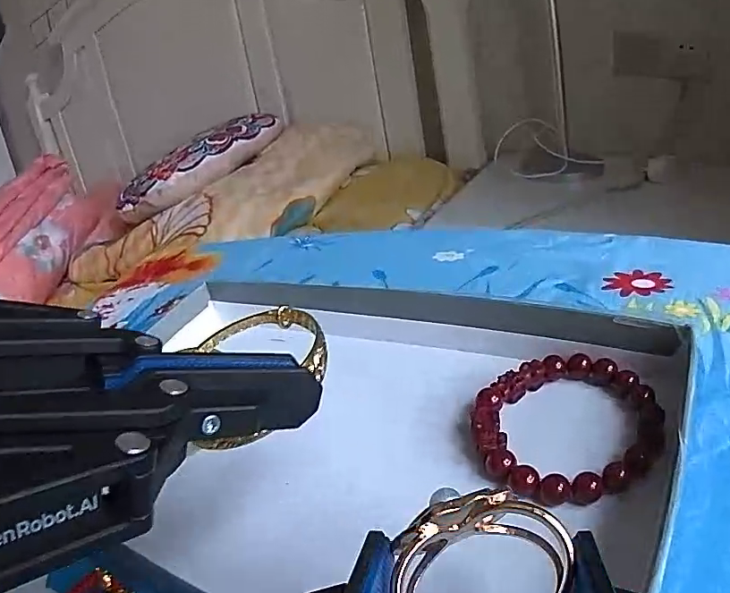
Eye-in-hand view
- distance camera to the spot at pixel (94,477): 9 cm
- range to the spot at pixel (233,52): 120 cm
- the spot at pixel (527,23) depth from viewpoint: 92 cm
